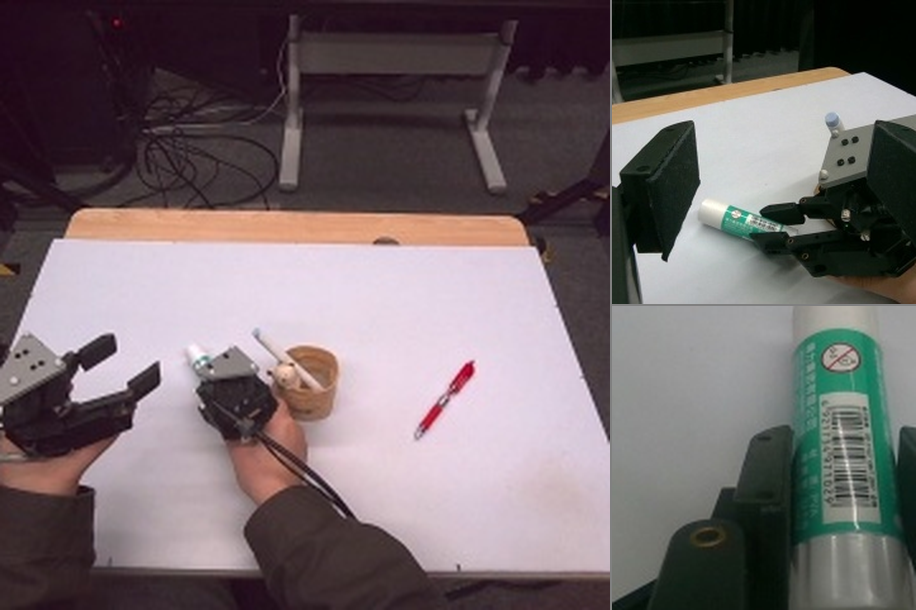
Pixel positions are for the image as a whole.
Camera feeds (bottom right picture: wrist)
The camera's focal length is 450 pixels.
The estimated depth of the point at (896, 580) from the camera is 2.9 inches.
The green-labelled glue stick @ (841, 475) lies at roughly 3.2 inches from the camera.
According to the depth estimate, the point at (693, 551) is 2.5 inches from the camera.
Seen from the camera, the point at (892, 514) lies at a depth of 3.1 inches.
